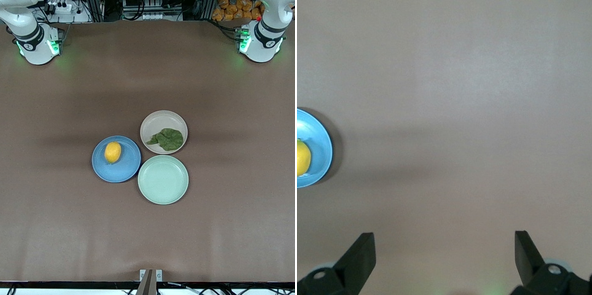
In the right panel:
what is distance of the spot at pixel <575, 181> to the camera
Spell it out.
sixty-two centimetres
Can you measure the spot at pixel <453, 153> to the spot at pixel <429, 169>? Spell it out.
eight centimetres
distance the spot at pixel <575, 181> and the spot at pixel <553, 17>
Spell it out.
forty-two centimetres
